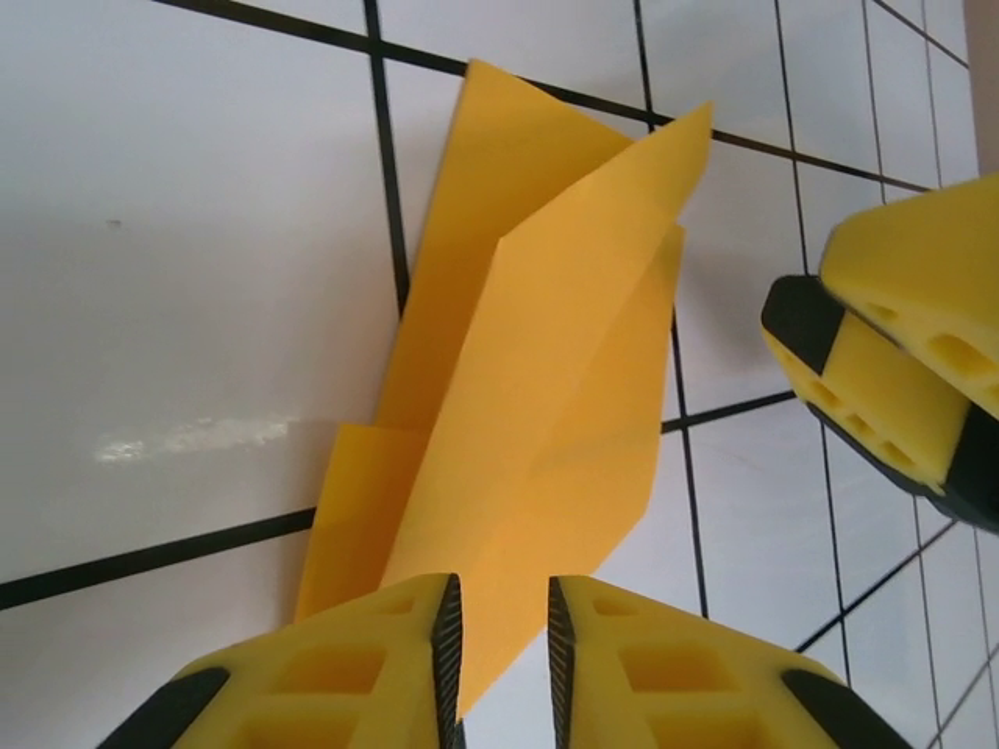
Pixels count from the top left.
The forward distance from the fingertips along the approach axis to the orange-yellow paper sheet @ [501, 472] is 5cm.
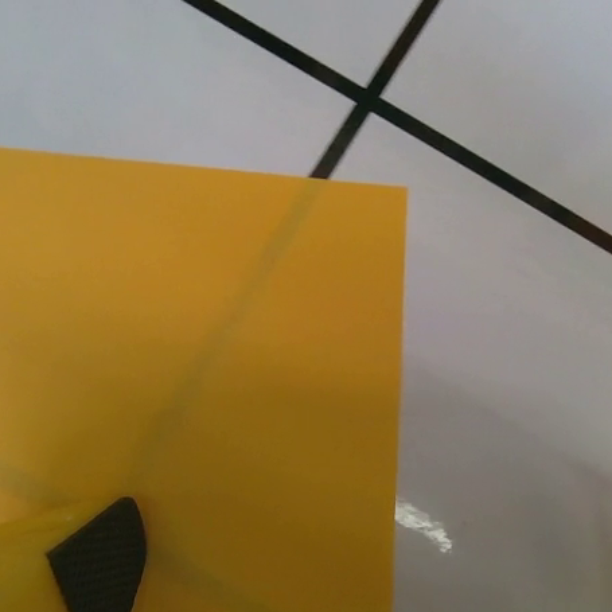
The forward distance from the fingertips along the approach axis to the paper @ [172, 336] is 2cm.
